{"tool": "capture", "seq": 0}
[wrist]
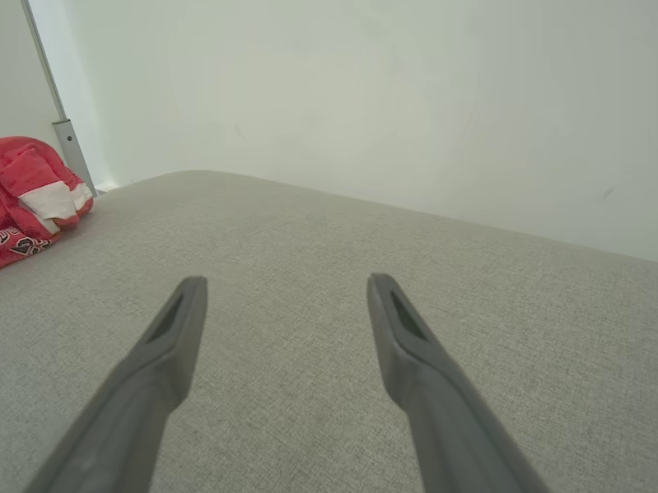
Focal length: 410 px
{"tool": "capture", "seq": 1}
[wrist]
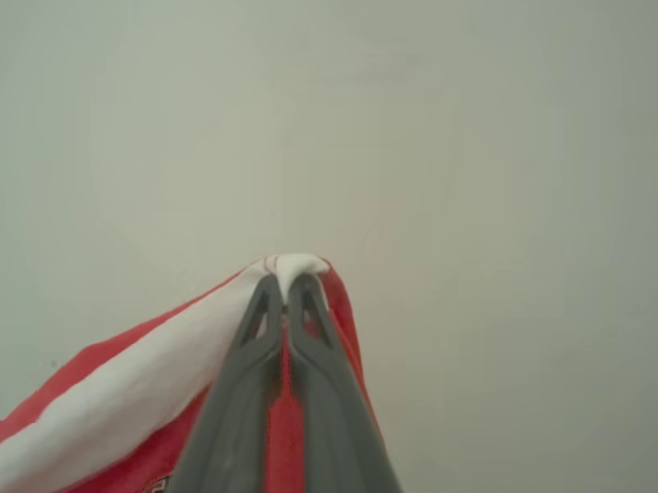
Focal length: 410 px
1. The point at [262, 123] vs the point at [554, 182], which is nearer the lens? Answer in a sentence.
The nearer to the camera, of the point at [262, 123] and the point at [554, 182], is the point at [554, 182].
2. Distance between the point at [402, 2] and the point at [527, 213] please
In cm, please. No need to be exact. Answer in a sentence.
The real-world distance between the point at [402, 2] and the point at [527, 213] is approximately 23 centimetres.
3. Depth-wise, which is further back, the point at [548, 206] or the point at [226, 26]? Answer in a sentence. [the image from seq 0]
Of the point at [548, 206] and the point at [226, 26], the one farther from the camera is the point at [226, 26].
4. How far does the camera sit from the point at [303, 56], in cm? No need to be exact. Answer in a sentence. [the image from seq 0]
Seen from the camera, the point at [303, 56] lies at a depth of 63 centimetres.
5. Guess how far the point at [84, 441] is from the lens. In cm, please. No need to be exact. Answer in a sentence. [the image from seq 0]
From the lens, the point at [84, 441] is about 6 centimetres away.
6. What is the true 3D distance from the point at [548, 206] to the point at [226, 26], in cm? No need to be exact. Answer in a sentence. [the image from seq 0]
The actual distance between the point at [548, 206] and the point at [226, 26] is close to 57 centimetres.
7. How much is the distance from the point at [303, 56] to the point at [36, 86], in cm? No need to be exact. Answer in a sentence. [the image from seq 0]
As the crow flies, the point at [303, 56] to the point at [36, 86] is 79 centimetres.
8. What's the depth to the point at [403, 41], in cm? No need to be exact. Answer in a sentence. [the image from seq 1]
In camera coordinates, the point at [403, 41] has a depth of 40 centimetres.
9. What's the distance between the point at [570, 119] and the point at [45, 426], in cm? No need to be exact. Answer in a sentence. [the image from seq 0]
The actual distance between the point at [570, 119] and the point at [45, 426] is close to 55 centimetres.
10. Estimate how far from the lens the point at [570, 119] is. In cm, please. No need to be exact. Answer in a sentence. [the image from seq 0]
Looking through the camera, the point at [570, 119] is about 46 centimetres away.
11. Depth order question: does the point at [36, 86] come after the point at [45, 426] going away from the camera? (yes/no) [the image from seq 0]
Yes
